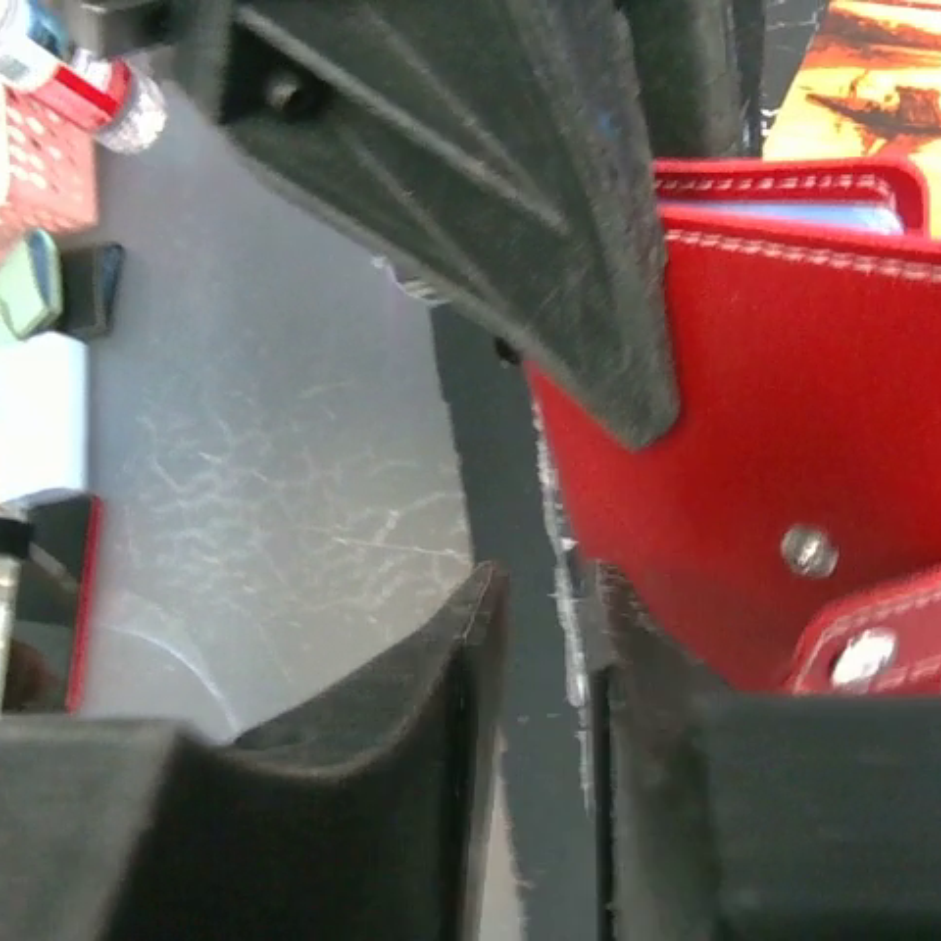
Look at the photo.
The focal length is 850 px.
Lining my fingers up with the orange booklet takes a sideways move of 178 mm to the right.
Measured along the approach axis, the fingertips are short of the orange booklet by 346 mm.
